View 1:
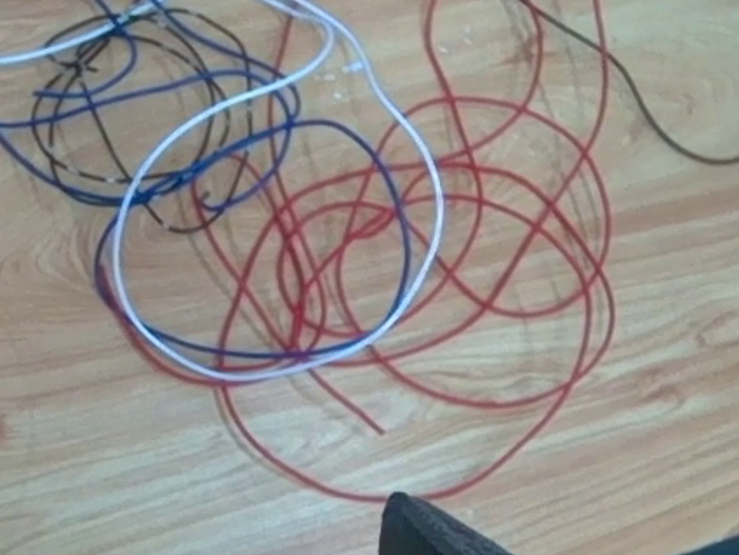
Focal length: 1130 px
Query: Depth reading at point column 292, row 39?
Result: approx. 44.5 cm
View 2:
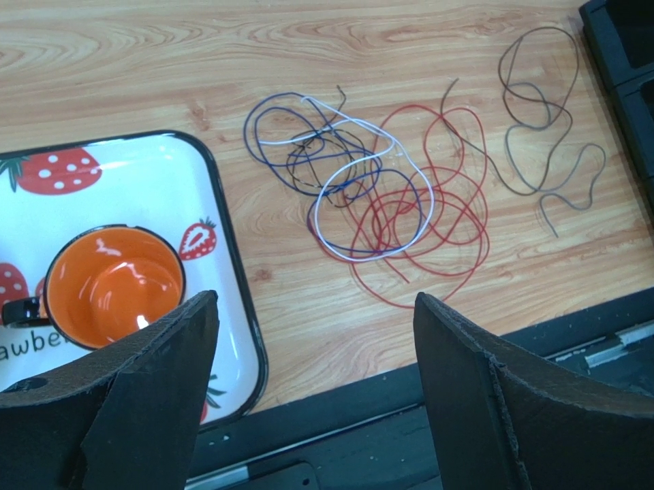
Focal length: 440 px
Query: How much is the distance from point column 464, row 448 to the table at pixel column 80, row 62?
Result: approx. 47.4 cm
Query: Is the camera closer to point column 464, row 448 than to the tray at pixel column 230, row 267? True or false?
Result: true
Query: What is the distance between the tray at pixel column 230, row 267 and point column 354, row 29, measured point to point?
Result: approx. 31.5 cm
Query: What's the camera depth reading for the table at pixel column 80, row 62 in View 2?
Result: approx. 41.9 cm
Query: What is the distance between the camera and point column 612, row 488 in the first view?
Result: approx. 44.5 cm
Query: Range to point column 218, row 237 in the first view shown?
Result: approx. 41.5 cm
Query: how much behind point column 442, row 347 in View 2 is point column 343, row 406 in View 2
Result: approx. 28.7 cm
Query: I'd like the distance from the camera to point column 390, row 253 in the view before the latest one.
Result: approx. 43.7 cm
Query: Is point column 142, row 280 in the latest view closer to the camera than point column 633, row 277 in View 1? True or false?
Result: true
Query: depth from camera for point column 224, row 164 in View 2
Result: approx. 42.8 cm
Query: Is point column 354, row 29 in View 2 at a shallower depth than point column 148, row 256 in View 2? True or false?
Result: false
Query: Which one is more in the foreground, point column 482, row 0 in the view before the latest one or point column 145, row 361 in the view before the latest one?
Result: point column 145, row 361 in the view before the latest one
